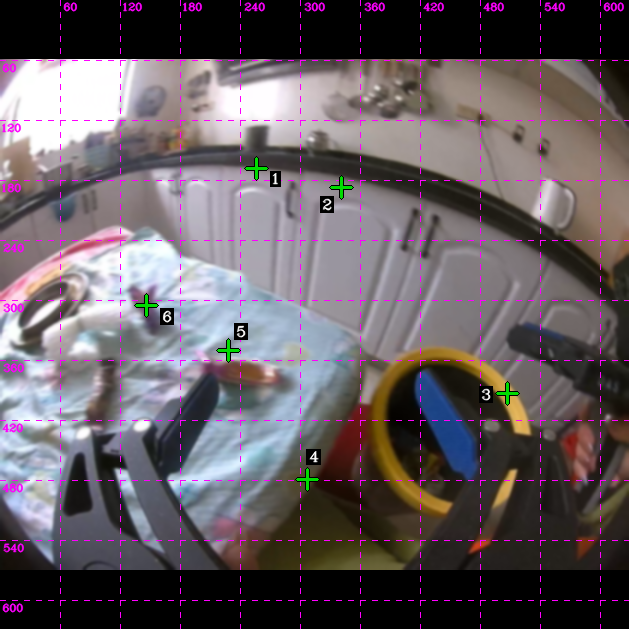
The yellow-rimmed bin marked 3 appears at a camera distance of 11.3 in.
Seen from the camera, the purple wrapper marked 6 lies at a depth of 9.7 in.
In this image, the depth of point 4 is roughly 6.4 in.
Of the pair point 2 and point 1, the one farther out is point 1.
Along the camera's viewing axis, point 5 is 9.7 in out.
